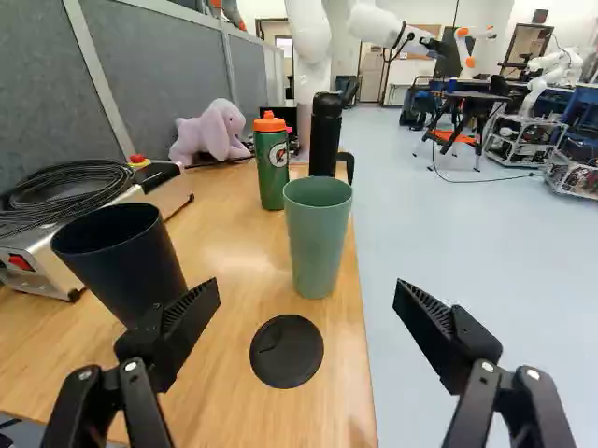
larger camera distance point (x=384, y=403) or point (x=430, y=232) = point (x=430, y=232)
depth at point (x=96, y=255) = 18.1 centimetres
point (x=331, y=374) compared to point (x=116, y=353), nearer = point (x=116, y=353)
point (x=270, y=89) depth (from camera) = 198.9 centimetres
